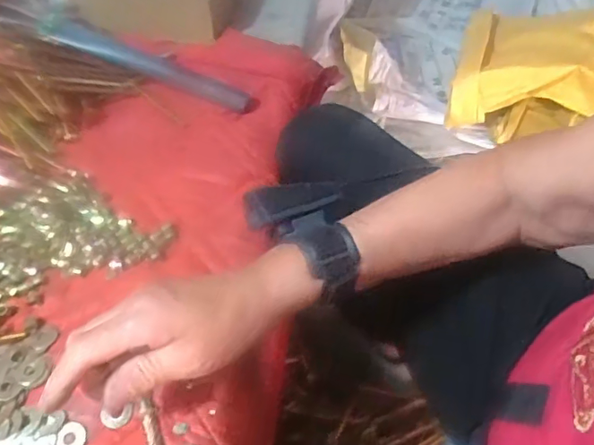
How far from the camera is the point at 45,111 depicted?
0.56m

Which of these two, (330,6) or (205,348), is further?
(330,6)

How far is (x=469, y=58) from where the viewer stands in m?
1.22

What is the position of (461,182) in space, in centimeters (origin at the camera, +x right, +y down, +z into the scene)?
(11.6, -2.8, 36.5)

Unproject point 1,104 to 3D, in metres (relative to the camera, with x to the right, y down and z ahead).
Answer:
(-0.309, -0.124, 0.543)

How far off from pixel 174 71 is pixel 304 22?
0.29 meters

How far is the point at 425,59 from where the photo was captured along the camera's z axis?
131.8cm

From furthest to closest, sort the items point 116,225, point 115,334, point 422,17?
point 422,17 → point 116,225 → point 115,334

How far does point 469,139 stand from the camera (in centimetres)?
120.1

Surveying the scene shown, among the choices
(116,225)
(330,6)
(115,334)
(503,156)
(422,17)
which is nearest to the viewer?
(115,334)

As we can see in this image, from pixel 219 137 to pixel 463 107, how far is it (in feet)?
2.48

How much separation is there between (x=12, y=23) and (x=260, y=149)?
294 millimetres

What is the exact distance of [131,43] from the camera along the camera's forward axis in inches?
26.87

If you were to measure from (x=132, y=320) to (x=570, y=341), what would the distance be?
0.31 meters

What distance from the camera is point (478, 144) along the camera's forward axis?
119.7 cm

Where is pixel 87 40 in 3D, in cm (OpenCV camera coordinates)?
(-22.7, -19.7, 55.9)

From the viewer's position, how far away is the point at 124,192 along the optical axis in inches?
20.46

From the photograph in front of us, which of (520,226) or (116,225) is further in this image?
(116,225)

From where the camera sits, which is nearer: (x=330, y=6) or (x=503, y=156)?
(x=503, y=156)

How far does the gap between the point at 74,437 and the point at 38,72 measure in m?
0.38

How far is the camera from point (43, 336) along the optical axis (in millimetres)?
425

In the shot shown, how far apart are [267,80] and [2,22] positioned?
288mm

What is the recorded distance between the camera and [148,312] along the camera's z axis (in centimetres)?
30.6
